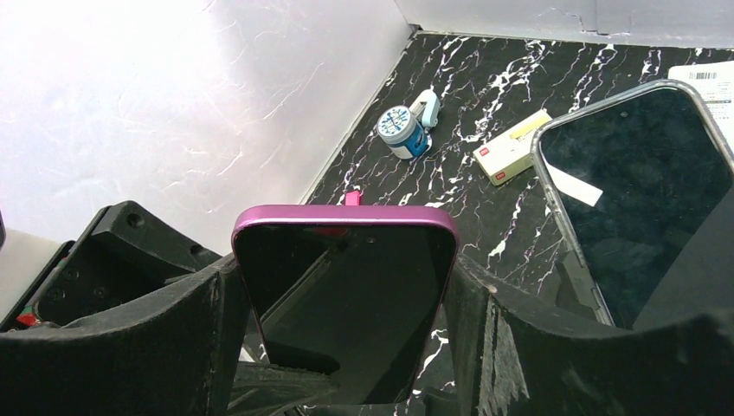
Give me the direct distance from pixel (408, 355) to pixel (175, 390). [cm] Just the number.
9.5
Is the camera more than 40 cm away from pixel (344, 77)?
Yes
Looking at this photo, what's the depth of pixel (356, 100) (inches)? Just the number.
31.8
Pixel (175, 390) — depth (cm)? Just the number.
8.3
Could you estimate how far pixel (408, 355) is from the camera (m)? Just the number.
0.155
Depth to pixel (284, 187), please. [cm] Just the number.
77.5
